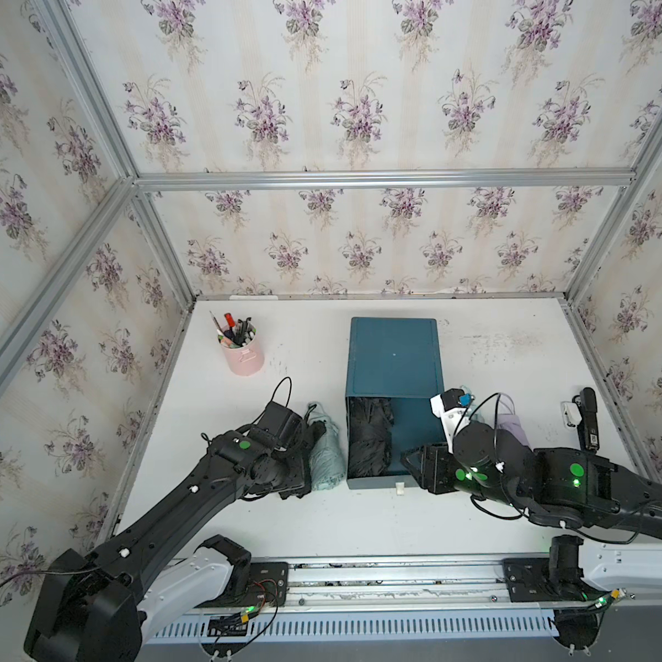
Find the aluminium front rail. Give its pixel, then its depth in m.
(309, 586), 0.762 m
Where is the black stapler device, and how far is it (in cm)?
(581, 414), 93.9 cm
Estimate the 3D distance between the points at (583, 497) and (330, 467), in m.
0.517
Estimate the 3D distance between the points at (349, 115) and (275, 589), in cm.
96.7
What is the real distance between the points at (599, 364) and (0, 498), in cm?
134.2
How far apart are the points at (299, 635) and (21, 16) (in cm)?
114.9
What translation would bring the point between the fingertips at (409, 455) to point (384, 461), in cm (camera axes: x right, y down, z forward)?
-3.9, 2.2, 3.9
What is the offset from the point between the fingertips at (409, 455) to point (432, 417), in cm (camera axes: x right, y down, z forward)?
3.2, -7.2, -4.6
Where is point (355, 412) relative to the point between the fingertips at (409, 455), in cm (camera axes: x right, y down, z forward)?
-9.1, -5.4, 8.9
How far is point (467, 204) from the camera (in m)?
1.058
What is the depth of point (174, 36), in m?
0.764
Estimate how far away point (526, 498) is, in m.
0.465
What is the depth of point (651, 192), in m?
0.954
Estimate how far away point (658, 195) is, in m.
0.933
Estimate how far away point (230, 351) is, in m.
0.976
